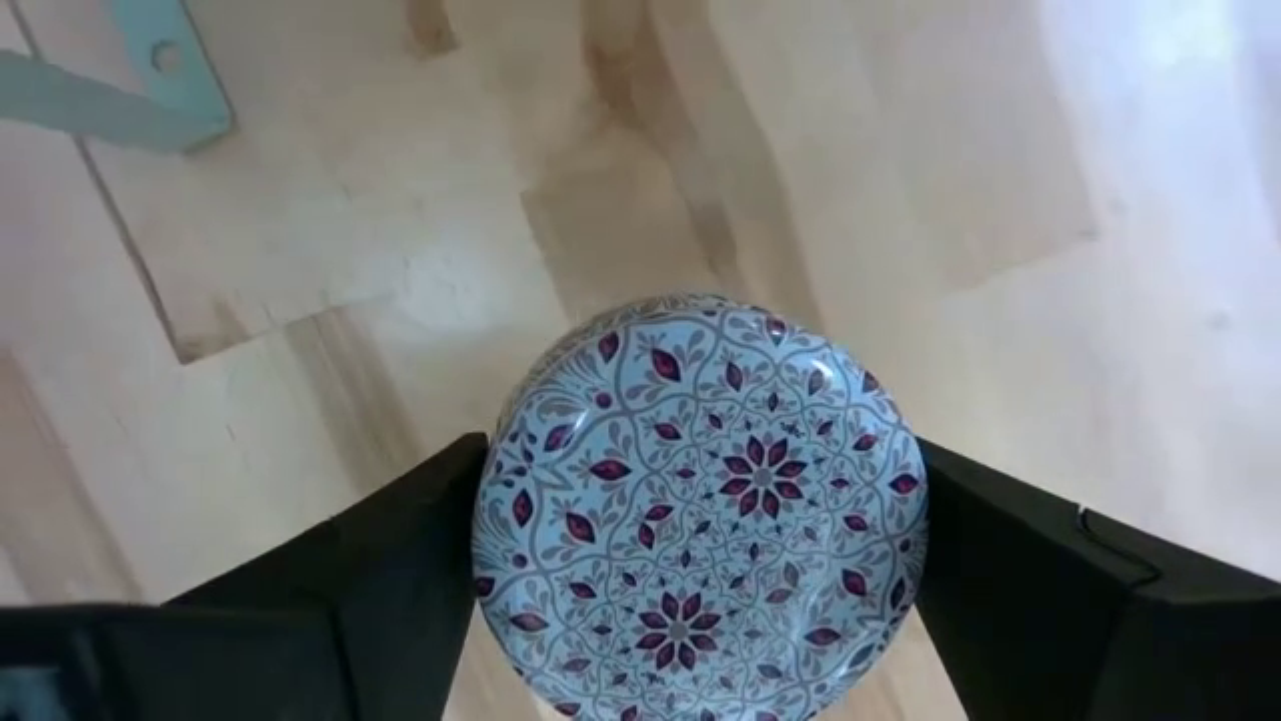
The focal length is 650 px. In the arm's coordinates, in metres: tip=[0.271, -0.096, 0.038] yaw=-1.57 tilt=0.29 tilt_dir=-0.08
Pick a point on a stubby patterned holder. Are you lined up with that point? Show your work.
Stubby patterned holder: at (701, 509)
Spot straight below the gripper: (701, 468)
Gap right in the image ≈ -0.003 m
Gap up in the image ≈ 0.000 m
Image right, in the arm's axes = (cos(yaw), sin(yaw)) = (cos(-1.57), sin(-1.57)) = (0.001, -1.000)
Image up, in the arm's axes = (-sin(yaw), cos(yaw)) = (1.000, 0.001)
Move = gap right * image right + gap up * image up = -0.003 * (0.001, -1.000) + 0.000 * (1.000, 0.001) = (0.000, 0.003) m
Target = tip + move = (0.271, -0.096) + (0.000, 0.003) = (0.271, -0.093) m
Length of the move = sqrt(0.000^2 + 0.003^2) = 0.003 m
Lined up (within 0.02 m)? 0.003 < 0.02, so yes
